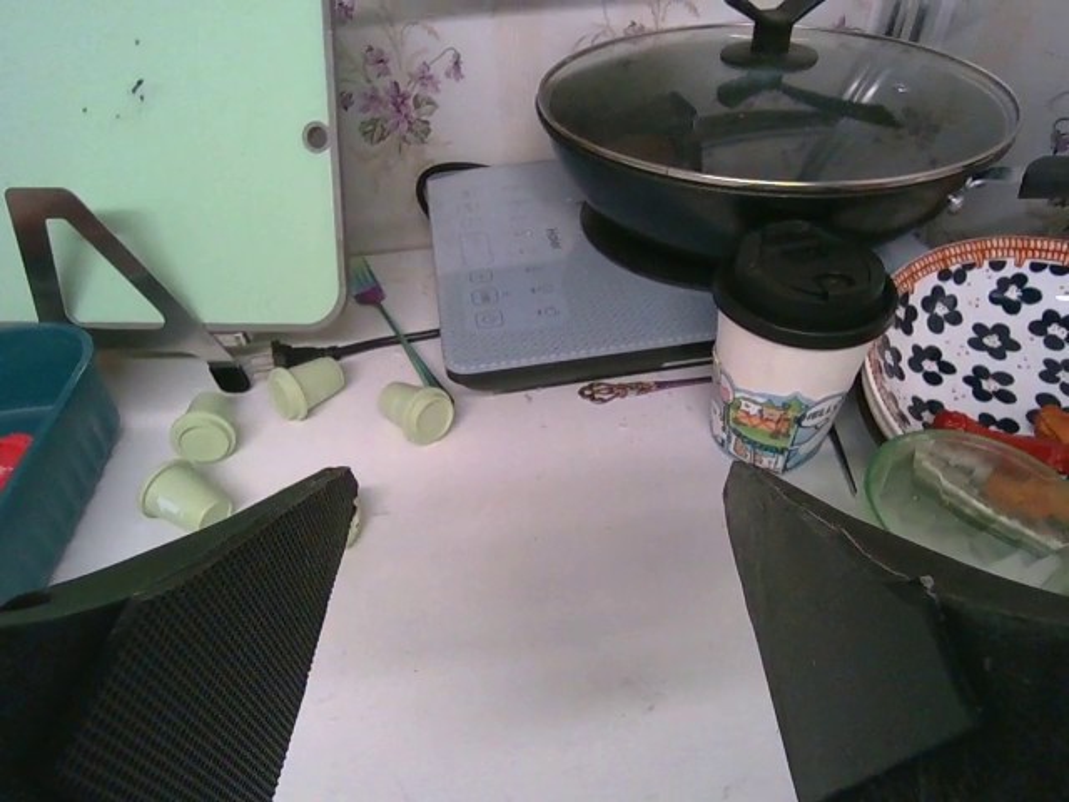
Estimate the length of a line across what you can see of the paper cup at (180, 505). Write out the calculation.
Physical size ≈ 2.9 cm
Edge pixels: (167, 521), (205, 478)
Apparent size = √((205 - 167)² + (521 - 478)²) = 57 px
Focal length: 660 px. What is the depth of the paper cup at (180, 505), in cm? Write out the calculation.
Distance = focal length · physical size / apparent size = 660 · 2.9 / 57 = 33.6 cm
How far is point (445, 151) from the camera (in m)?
0.589
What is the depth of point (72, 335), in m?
0.403
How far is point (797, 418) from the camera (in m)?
0.348
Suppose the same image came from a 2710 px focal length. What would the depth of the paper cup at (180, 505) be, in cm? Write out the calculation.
Distance = focal length · physical size / apparent size = 2710 · 2.9 / 57 = 137.9 cm
